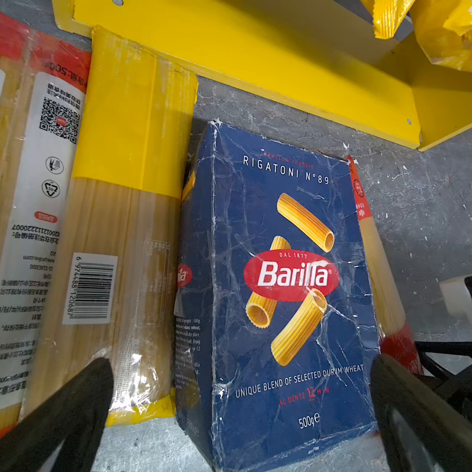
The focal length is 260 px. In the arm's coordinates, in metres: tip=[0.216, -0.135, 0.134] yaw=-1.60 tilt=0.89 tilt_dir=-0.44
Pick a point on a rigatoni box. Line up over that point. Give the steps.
Rigatoni box: at (275, 323)
Going straight down, the gripper lands at: (185, 357)
Gap right in the image ≈ 0.058 m
Gap up in the image ≈ 0.018 m
Image right, in the arm's axes = (cos(yaw), sin(yaw)) = (cos(-1.60), sin(-1.60)) = (-0.029, -1.000)
Image up, in the arm's axes = (-sin(yaw), cos(yaw)) = (1.000, -0.029)
Move = gap right × image right + gap up × image up = 0.058 × (-0.029, -1.000) + 0.018 × (1.000, -0.029) = (0.016, -0.059) m
Goal = tip + move = (0.216, -0.135) + (0.016, -0.059) = (0.232, -0.194) m
Length of the move = √(0.016² + (-0.059)²) = 0.061 m
Lined up before moving (within 0.02 m)? 0.061 ≥ 0.02, so no
